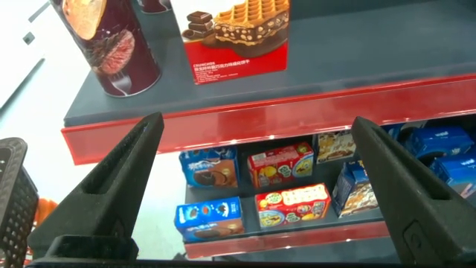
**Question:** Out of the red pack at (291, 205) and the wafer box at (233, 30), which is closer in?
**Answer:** wafer box

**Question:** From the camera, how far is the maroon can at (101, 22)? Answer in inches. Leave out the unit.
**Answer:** 7.9

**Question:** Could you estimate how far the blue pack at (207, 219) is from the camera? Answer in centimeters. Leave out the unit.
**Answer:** 49.0

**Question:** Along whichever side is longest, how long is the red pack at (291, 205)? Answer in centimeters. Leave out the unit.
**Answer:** 14.7

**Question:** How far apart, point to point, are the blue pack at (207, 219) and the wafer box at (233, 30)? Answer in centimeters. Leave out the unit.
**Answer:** 38.5

